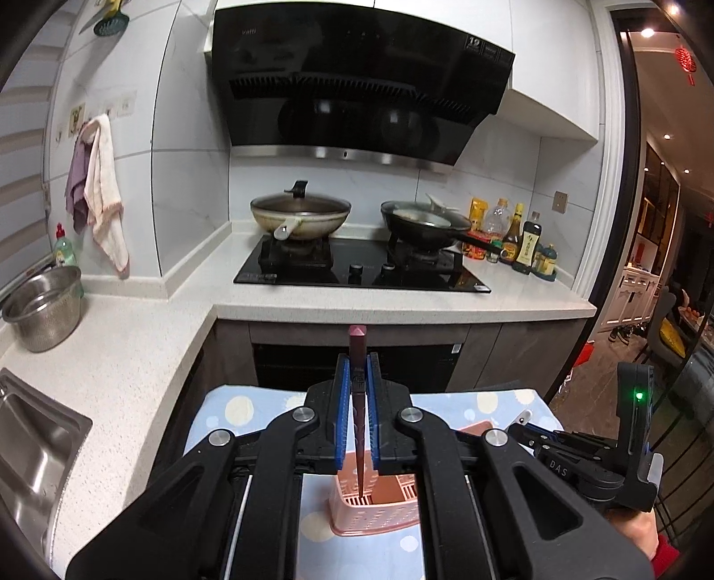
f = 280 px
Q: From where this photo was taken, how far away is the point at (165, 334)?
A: 44.4 centimetres
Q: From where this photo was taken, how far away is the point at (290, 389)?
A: 74.4 centimetres
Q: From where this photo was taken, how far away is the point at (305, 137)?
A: 87.1 centimetres
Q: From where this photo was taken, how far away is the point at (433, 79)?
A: 61.0 centimetres
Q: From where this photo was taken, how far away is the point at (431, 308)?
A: 66.8 centimetres
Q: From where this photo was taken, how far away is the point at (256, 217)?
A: 74.7 centimetres
